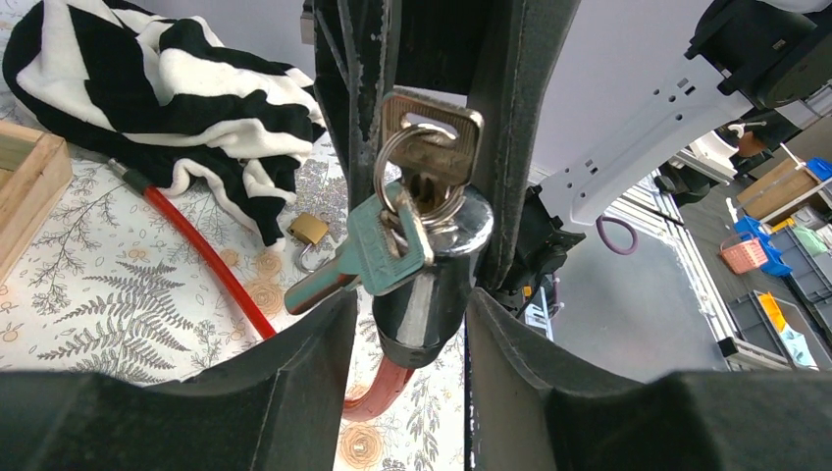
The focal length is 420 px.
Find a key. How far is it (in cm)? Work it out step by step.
Location: (441, 156)
Edges: (417, 171), (439, 101)
Size in the image = √((439 − 417)² + (171 − 101)²) = 73 px
Physical size ≈ 1.3 cm
Distance = focal length × physical size / size in the image = 420 × 1.3 / 73 = 7.5 cm
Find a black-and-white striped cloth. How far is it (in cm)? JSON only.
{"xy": [126, 78], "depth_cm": 42.8}
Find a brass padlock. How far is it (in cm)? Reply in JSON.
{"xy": [307, 228], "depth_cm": 48.8}
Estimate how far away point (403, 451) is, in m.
0.396
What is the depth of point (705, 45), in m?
0.354
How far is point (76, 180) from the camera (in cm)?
41.4
